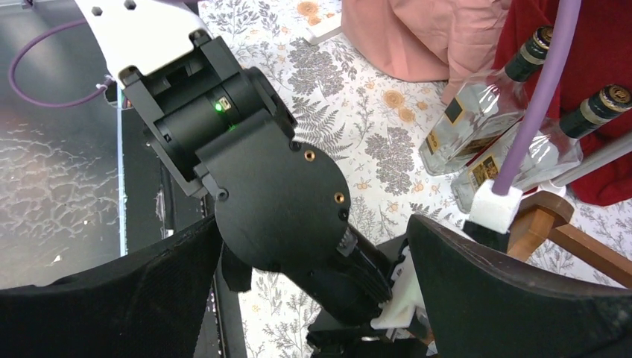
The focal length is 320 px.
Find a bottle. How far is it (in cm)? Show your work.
Position in the image: (486, 108)
Opposite edges: (470, 76), (511, 124)
Span in the image = √((511 − 470)² + (124 − 76)²) = 63 px
Actual span ≈ 8.0 cm
Distance = focal length × actual span ÷ span in the image = 320 × 8.0 ÷ 63 = 40.6 cm
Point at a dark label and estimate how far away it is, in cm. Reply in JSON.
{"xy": [453, 112], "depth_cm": 43.8}
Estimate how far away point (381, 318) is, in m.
0.183
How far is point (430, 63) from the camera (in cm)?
60.9
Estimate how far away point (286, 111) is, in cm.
21.8
